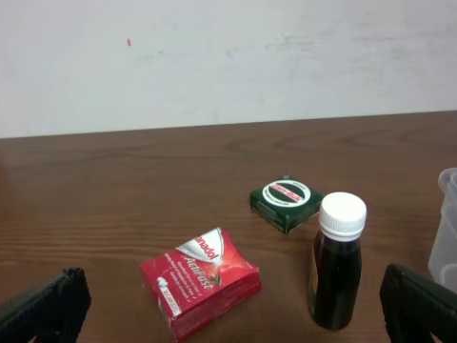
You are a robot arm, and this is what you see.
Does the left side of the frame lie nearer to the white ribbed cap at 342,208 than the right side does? No.
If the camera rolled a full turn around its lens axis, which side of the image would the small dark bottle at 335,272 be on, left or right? Right.
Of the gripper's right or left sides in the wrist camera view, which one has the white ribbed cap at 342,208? Right.
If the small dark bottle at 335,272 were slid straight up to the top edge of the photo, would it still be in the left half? No.
